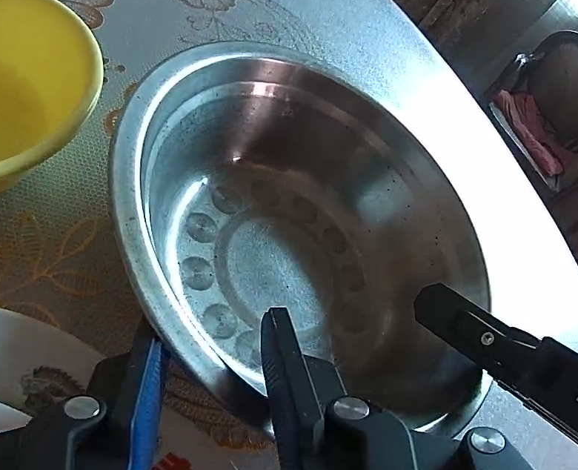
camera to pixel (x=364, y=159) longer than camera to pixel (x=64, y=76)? yes
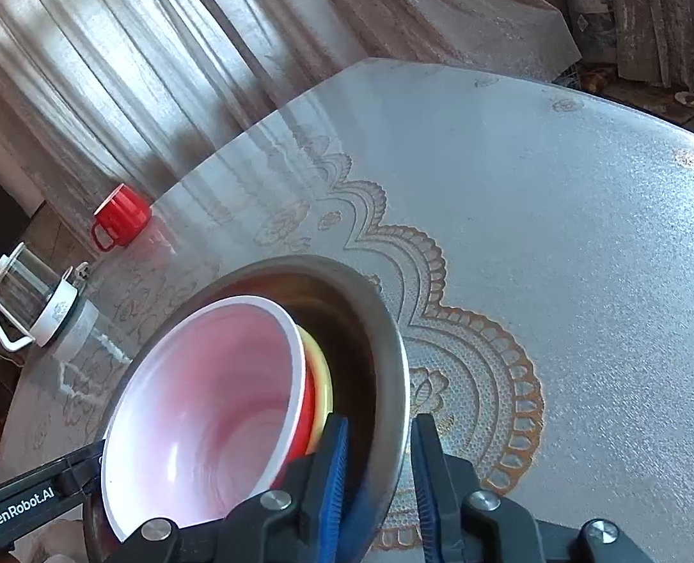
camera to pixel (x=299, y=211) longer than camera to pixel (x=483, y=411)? yes
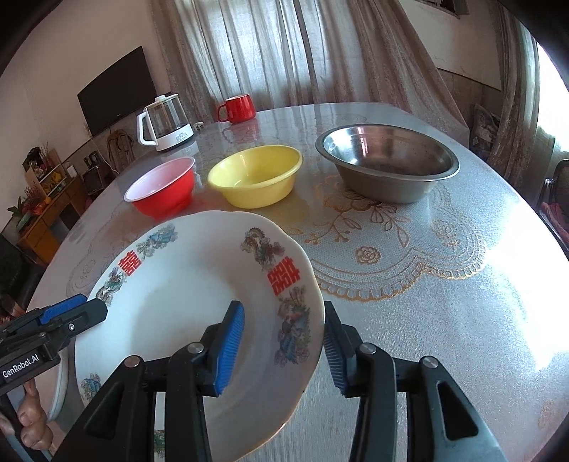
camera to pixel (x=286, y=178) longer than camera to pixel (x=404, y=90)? no
